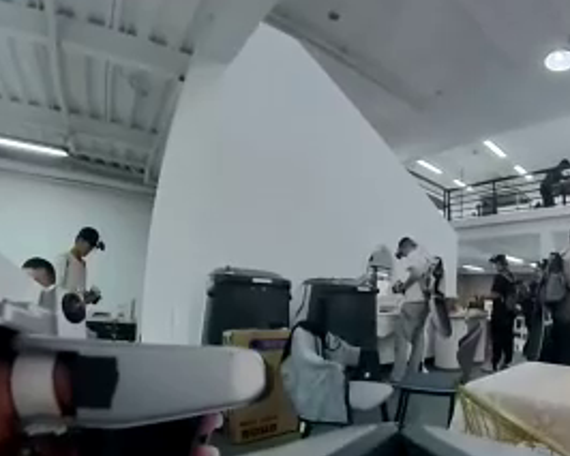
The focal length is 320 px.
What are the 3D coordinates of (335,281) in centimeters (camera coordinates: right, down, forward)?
(41.0, 44.8, 270.1)

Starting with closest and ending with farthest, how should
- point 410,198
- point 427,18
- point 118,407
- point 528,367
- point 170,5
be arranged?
point 118,407 < point 528,367 < point 170,5 < point 410,198 < point 427,18

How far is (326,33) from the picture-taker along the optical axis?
5608mm

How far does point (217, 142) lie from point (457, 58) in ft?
17.472

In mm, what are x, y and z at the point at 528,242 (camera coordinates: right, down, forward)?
(4306, 179, 4713)

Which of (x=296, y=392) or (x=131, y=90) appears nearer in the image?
(x=296, y=392)

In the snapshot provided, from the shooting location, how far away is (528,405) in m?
0.658

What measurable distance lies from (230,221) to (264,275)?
57.9 centimetres

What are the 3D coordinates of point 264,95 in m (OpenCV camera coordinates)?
(-0.226, -1.216, 3.036)

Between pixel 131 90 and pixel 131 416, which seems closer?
pixel 131 416

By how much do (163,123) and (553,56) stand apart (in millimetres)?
5266

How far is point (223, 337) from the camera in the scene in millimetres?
1945

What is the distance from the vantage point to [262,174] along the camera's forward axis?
288.1cm

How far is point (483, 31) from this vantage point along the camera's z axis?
4.394 m

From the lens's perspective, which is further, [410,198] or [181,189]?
[410,198]

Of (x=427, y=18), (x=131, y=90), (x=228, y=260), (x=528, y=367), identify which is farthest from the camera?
(x=427, y=18)

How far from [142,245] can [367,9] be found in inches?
195.02

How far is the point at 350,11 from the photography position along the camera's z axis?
498.8cm

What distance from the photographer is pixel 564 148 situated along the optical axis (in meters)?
5.315

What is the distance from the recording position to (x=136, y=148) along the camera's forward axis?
3.881m

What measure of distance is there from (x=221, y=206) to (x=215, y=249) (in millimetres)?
331

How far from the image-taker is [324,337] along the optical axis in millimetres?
1773

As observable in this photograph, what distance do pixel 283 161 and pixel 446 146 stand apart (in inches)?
220.77
